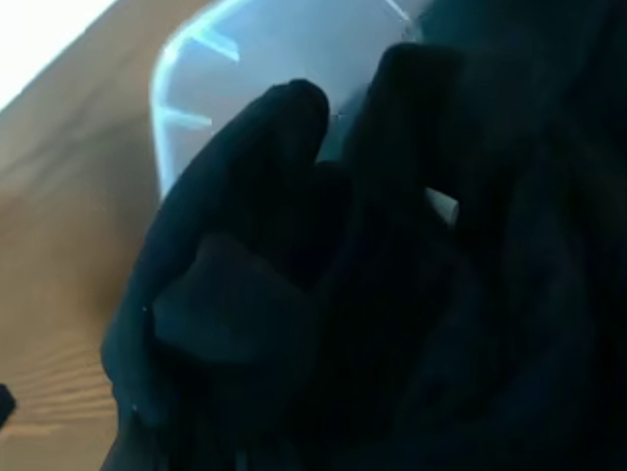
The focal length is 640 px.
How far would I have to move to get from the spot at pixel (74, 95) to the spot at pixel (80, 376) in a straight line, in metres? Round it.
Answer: approx 0.26m
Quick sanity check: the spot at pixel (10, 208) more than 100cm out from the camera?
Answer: No.
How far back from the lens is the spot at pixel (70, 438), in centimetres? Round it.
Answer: 52cm from the camera.
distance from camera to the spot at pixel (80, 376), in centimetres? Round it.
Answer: I'd estimate 52cm.
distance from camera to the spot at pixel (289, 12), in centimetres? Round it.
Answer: Around 26cm.
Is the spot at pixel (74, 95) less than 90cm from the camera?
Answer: Yes.
